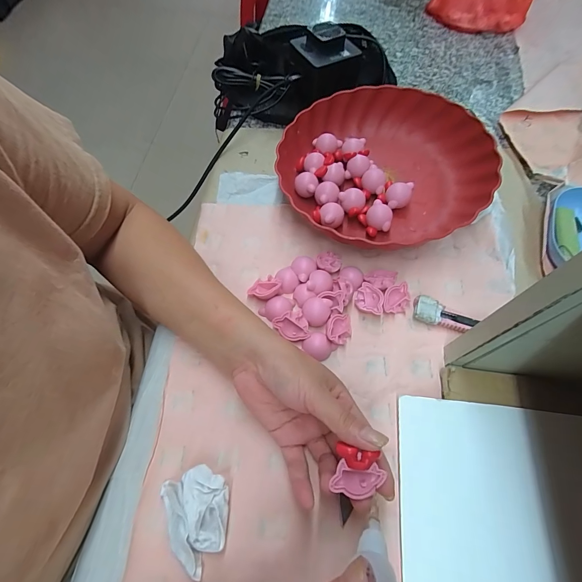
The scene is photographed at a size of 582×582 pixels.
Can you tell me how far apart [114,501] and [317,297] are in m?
0.246

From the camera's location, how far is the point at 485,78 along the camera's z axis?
582 mm

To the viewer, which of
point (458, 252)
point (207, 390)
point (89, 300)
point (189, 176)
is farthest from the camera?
point (189, 176)

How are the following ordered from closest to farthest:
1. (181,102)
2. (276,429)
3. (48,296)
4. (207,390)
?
(48,296)
(276,429)
(207,390)
(181,102)

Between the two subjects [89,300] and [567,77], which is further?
[567,77]

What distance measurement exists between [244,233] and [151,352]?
0.168 m

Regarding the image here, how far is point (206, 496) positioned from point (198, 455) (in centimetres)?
3.7

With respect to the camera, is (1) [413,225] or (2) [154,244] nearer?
(2) [154,244]

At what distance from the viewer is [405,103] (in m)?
0.442

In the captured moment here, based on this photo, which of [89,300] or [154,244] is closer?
[89,300]

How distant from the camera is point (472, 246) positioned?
1.278 feet

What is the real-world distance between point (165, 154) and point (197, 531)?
66.0 centimetres

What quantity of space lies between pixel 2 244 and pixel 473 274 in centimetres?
41.2

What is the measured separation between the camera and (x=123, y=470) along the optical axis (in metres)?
0.272

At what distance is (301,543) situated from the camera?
24.9cm

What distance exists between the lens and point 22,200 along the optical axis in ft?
0.624

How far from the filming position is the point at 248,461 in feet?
0.913

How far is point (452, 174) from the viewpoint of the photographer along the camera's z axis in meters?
0.416

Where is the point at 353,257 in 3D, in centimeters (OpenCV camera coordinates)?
(7.2, -3.9, 37.6)

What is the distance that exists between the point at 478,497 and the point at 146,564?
0.288m

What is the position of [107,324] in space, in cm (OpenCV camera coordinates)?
(-13.9, 2.5, 24.6)

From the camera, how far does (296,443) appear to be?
26.8 cm

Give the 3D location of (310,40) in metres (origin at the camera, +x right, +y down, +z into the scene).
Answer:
(0.027, -0.346, 0.451)
